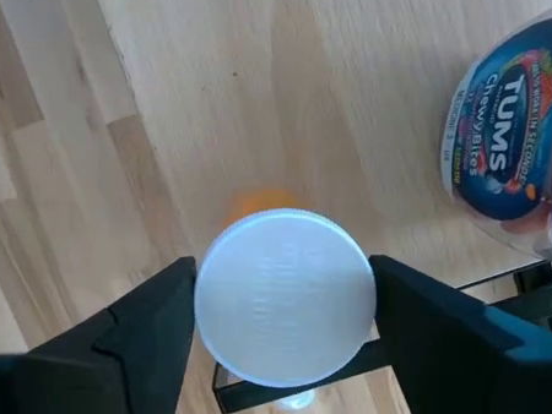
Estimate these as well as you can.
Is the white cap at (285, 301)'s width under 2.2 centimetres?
No.
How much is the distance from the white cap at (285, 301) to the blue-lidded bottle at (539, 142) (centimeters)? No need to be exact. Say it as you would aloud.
Eight centimetres.
